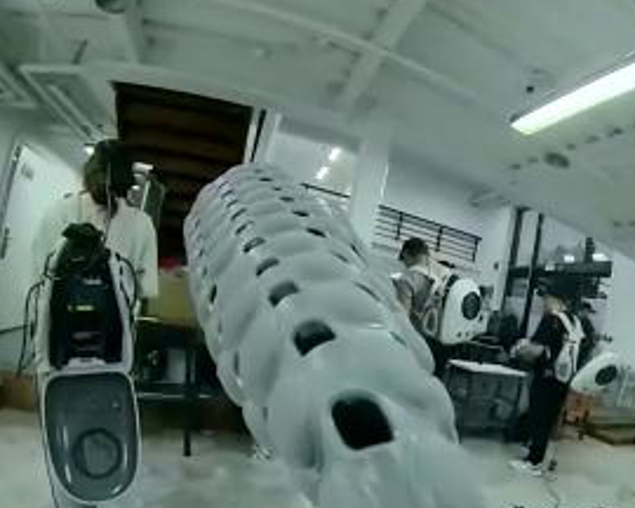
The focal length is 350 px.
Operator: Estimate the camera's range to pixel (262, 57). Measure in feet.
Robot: around 8.9 feet
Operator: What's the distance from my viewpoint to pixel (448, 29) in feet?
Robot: around 6.4 feet
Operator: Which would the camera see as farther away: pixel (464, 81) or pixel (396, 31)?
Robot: pixel (464, 81)
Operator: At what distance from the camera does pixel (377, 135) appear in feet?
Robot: around 9.9 feet
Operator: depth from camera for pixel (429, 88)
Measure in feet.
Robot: around 8.5 feet
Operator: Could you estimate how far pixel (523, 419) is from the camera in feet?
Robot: around 9.6 feet
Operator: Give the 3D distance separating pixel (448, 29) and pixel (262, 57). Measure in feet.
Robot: around 4.6 feet
